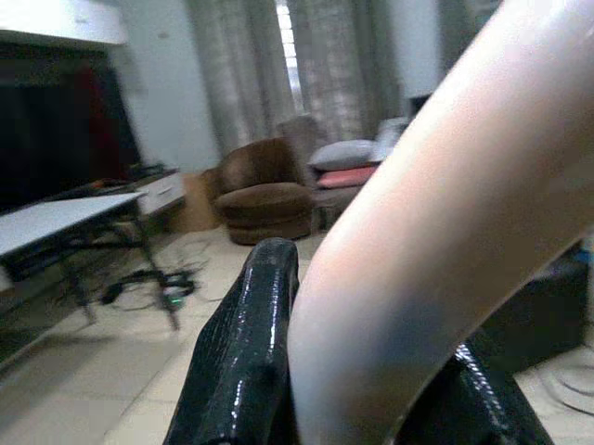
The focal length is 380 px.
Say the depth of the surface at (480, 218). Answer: The surface at (480, 218) sits about 0.063 meters away.
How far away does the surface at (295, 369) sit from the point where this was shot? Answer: Looks like 0.061 meters.
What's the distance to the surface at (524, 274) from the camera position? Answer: That's 0.069 meters.
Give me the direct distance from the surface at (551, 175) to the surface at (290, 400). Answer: Roughly 0.053 meters in a straight line.
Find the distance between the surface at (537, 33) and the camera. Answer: Looks like 0.056 meters.
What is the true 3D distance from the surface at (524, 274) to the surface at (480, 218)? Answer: About 0.017 meters apart.
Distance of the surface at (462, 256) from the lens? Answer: Roughly 0.066 meters from the viewpoint.
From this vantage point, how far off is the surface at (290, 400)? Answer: 0.057 meters from the camera.
